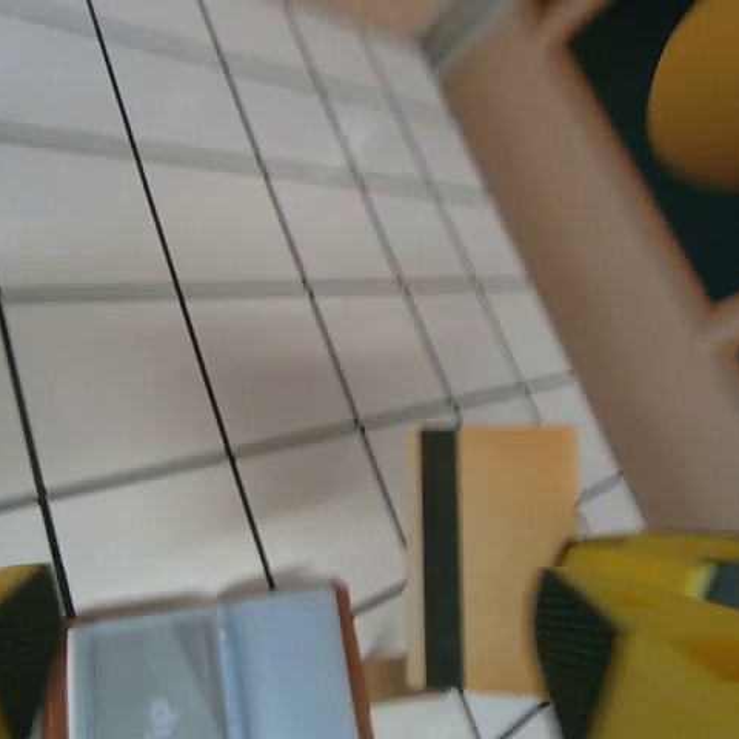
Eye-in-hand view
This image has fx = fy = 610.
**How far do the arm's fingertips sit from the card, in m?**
0.122 m

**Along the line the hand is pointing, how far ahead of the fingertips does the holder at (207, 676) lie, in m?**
0.108 m

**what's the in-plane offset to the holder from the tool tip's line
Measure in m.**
left by 0.037 m, then down by 0.163 m

